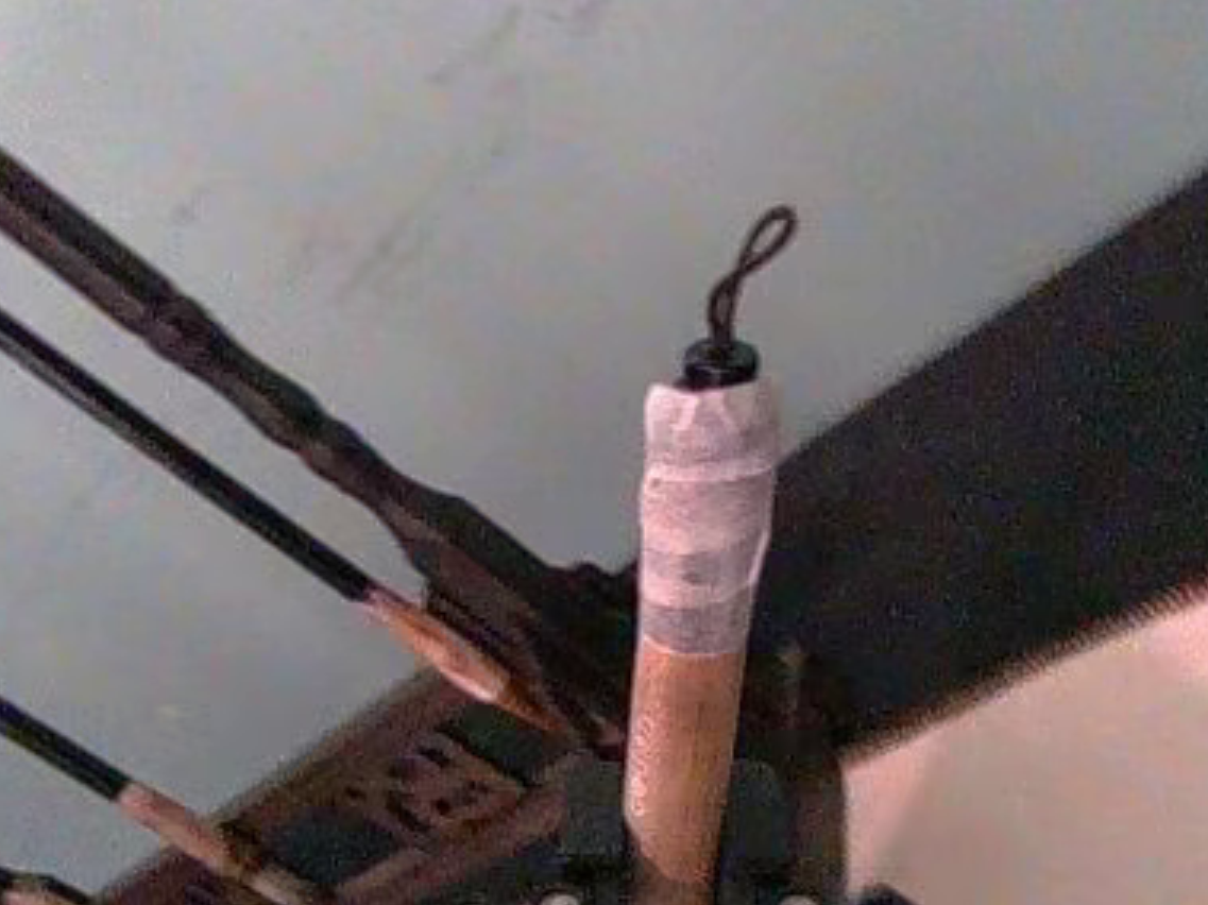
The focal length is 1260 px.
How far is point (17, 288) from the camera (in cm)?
47.8
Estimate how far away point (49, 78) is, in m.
0.418
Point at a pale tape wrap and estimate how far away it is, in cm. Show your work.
Position in the image: (715, 444)
Endpoints: (641, 514), (768, 519)
Apparent size = √((768 - 641)² + (519 - 514)²) = 127 px
Real size ≈ 1.3 cm
Distance from the camera = focal length · real size / apparent size = 1260 · 1.3 / 127 = 12.9 cm
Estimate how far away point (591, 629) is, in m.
0.285
